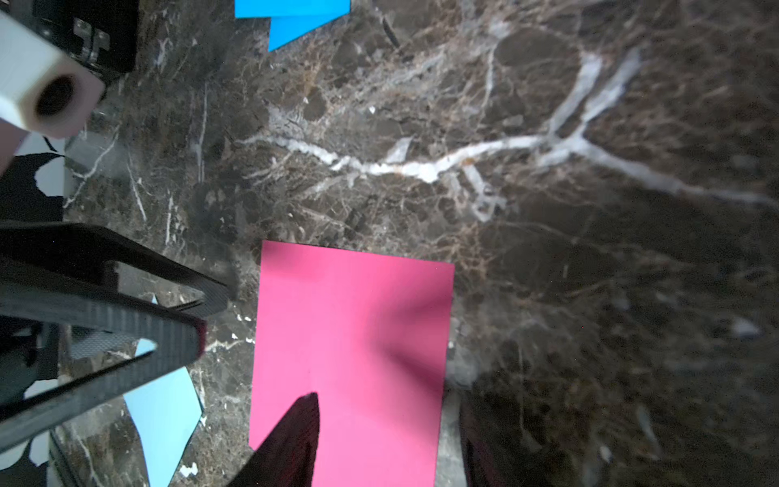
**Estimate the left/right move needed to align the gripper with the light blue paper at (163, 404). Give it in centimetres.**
About 19.2 cm left, I think.

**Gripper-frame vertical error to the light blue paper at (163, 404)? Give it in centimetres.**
Shift 12.7 cm down.

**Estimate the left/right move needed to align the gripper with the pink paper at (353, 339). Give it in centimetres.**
About 1.6 cm left, I think.

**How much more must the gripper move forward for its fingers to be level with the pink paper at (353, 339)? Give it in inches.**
1.4 in or so.

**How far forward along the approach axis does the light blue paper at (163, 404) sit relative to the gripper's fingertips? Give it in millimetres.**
90 mm ahead.

